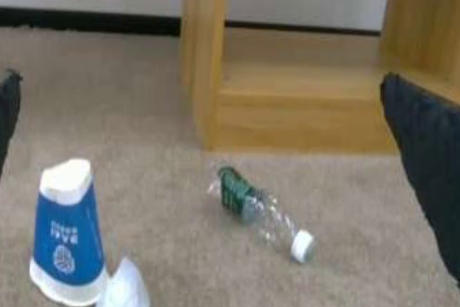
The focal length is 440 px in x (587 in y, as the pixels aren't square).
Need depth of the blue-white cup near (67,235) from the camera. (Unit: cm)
The depth is 50.1cm.
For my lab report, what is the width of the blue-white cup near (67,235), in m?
Probably around 0.081m.
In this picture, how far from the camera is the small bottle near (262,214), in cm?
Its depth is about 63.7cm.
